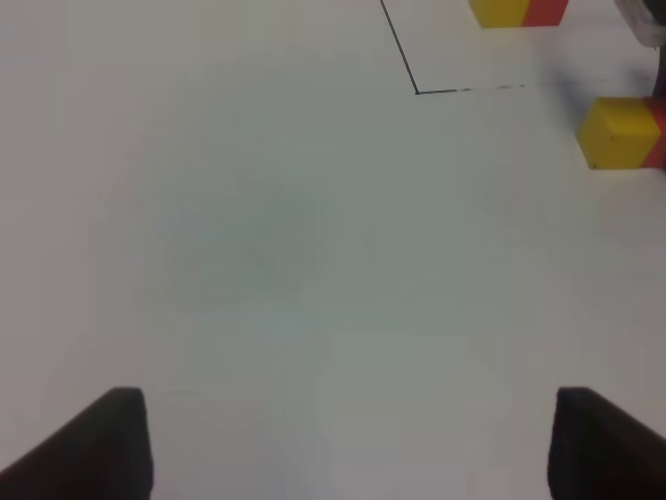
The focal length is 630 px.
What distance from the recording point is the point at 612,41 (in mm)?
569

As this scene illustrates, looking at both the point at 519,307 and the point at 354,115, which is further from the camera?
the point at 354,115

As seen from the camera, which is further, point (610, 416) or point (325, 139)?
point (325, 139)

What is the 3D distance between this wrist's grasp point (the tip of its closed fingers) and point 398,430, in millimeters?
227

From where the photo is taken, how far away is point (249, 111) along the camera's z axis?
486mm

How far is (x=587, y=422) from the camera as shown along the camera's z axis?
0.358 feet

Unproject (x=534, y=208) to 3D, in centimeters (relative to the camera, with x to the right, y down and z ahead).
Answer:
(13.7, -3.2, 44.4)

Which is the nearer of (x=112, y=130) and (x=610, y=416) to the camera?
(x=610, y=416)

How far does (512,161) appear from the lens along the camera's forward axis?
470 millimetres

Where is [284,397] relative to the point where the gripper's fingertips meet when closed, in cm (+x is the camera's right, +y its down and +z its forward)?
(-3.3, 4.8, 22.3)

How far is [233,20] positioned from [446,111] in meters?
0.207

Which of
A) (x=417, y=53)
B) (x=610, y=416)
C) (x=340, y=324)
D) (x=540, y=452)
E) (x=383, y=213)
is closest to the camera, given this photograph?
(x=610, y=416)

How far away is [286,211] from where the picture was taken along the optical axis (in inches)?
16.85

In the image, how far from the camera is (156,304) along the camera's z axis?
37.7 centimetres

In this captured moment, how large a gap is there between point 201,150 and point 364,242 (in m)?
0.141

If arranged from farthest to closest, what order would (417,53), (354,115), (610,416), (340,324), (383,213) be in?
(417,53), (354,115), (383,213), (340,324), (610,416)

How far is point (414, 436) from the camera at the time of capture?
338 millimetres

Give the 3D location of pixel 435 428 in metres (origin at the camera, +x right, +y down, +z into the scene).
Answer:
(0.052, 0.094, 0.342)

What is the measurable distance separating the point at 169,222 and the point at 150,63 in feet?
0.558

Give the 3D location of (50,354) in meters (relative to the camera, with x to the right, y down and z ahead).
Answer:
(-0.160, 0.056, 0.353)

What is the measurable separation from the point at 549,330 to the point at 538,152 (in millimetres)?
156

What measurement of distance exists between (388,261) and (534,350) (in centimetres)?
10.3

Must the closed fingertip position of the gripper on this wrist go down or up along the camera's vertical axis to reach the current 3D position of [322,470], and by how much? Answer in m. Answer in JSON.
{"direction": "down", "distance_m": 0.080}

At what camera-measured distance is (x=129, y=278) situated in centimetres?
38.7

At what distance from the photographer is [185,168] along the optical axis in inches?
17.57

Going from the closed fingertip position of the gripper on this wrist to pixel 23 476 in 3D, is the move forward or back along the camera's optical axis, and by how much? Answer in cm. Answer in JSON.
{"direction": "back", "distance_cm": 3.2}

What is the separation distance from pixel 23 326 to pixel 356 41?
350mm
